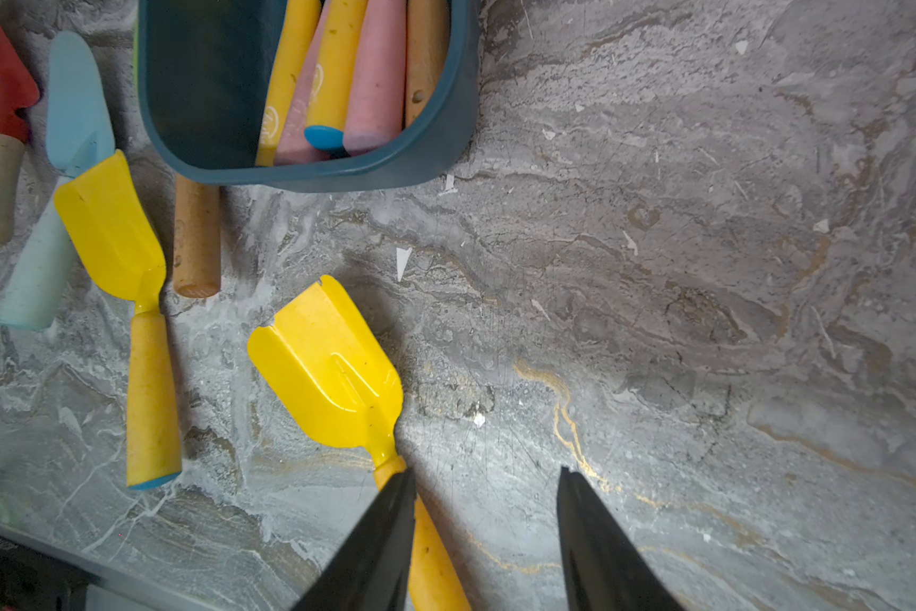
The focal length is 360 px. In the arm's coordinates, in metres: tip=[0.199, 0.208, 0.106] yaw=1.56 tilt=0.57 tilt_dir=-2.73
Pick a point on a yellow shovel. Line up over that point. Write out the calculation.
Yellow shovel: pixel (97, 204)
Where the gripper would land: (538, 400)
Offset right in the picture ≈ -0.295 m
Offset up in the picture ≈ 0.109 m
Picture right, in the arm's axes = (cos(yaw), sin(yaw)) = (cos(1.56), sin(1.56)) = (0.011, 1.000)
Picture up, in the arm's axes = (-sin(yaw), cos(yaw)) = (-1.000, 0.011)
Move = offset right × picture right + offset up × picture up = -0.295 × (0.011, 1.000) + 0.109 × (-1.000, 0.011) = (-0.112, -0.294) m
Goal = tip + move = (0.199, 0.208) + (-0.112, -0.294) = (0.087, -0.086) m
Length of the move = √((-0.112)² + (-0.294)²) = 0.315 m
Already lined up (within 0.02 m)? 0.315 ≥ 0.02, so no
